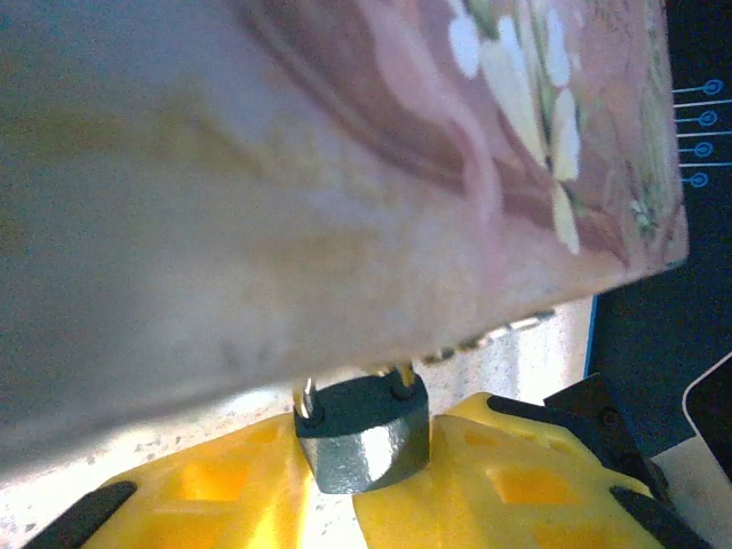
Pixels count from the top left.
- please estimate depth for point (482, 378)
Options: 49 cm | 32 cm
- 32 cm
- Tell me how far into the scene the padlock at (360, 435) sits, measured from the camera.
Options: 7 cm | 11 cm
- 7 cm
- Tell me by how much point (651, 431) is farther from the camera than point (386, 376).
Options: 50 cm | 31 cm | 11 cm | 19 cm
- 50 cm
